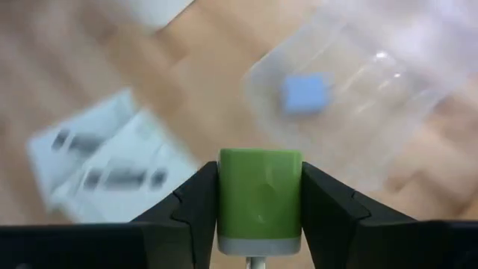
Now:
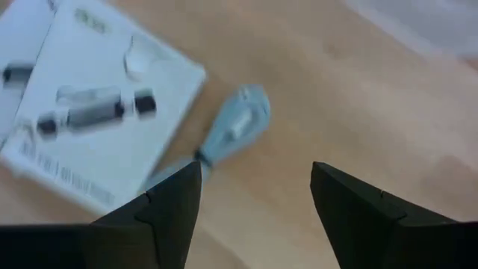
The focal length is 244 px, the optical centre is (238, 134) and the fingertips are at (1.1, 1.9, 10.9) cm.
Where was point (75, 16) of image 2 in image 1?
[135, 129]
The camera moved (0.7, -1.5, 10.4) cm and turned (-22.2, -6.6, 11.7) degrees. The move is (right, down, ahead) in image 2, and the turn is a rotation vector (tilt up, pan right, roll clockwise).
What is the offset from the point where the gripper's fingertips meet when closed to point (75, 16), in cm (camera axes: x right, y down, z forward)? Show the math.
Same point in image 1: (135, 129)
Lens distortion: small
Without the rotation = (135, 129) rotated by (22.2, 6.6, -11.7) degrees = (152, 51)
Parallax in x = 152 - 75 = 77 px
Pixels from centre = 152 - 238 = -86 px
Depth = (focal length · move right - pixels from centre · move ahead) / parallax = (244 · 0.7 - (-86) · 10.4) / 77 = (170.8 - (-894.4)) / 77 = 1065.2 / 77 = 13.8 cm
Right of the camera ≈ -9.4 cm
Down from the camera ≈ -6.8 cm
From the fingertips = (right, down, depth) - fingertips = (-9.4, -6.8, 13.8) - (1.1, 1.9, 10.9) = (-10.5, -8.7, 2.9) cm
Would closing now pinch that exact spot? no
